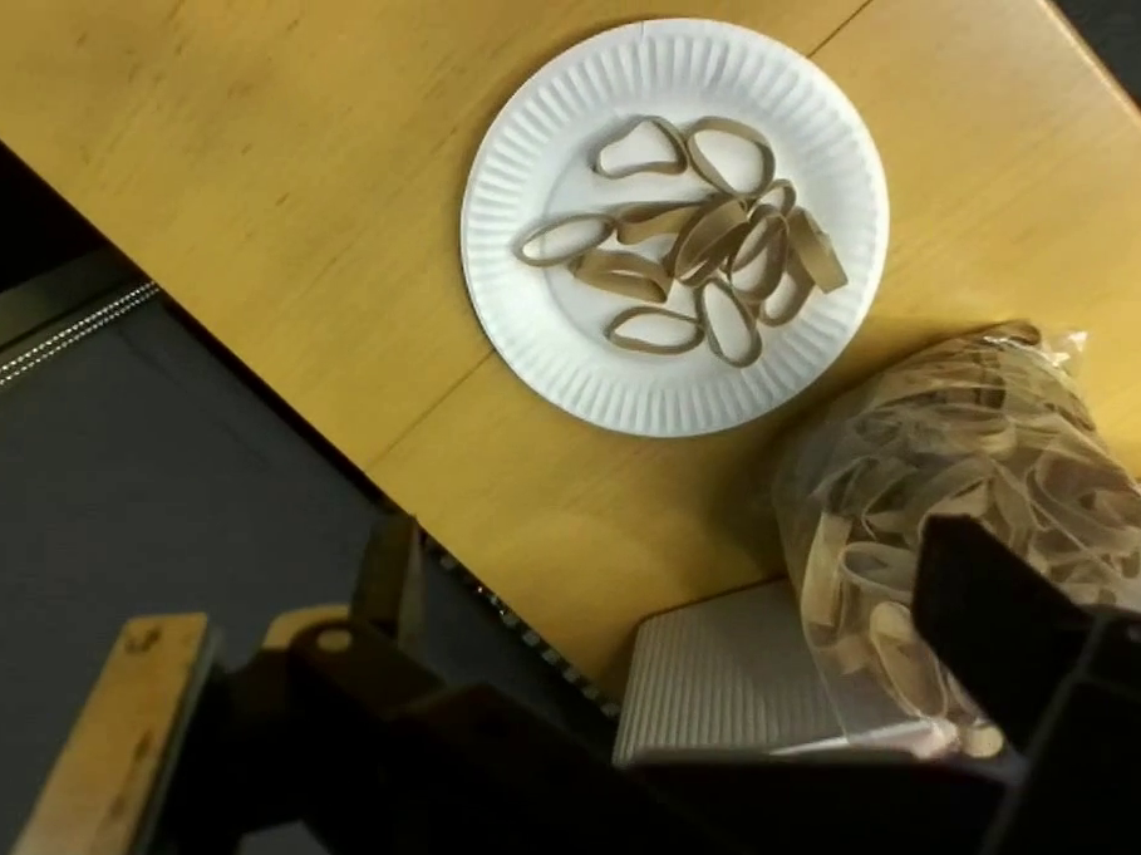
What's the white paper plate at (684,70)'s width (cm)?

Just about 23.1 cm.

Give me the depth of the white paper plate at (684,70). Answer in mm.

I'd estimate 467 mm.

